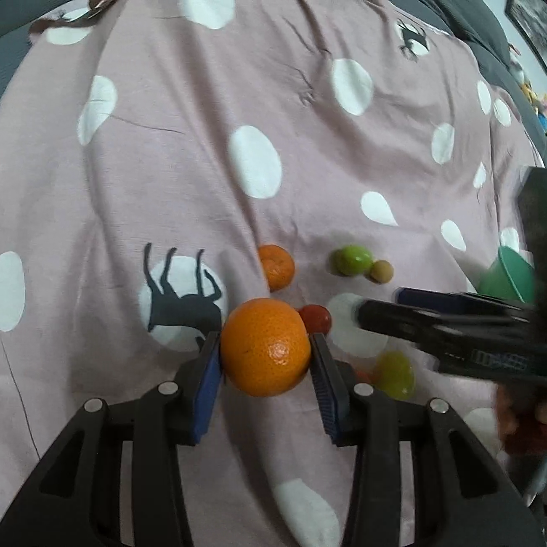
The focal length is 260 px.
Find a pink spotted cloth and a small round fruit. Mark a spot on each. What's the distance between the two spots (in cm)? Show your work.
Pink spotted cloth: at (225, 128), depth ~ 20.5 cm
Small round fruit: at (316, 316), depth ~ 20.0 cm
Offset across the image ~ 18.3 cm
Depth offset = 20.5 - 20.0 = 0.5 cm
Distance = sqrt(offset across the image**2 + depth offset**2) = sqrt(18.3**2 + 0.5**2) = 18.3 cm
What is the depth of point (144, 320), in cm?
16.3
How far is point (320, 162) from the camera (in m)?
0.286
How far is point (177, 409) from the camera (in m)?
0.069
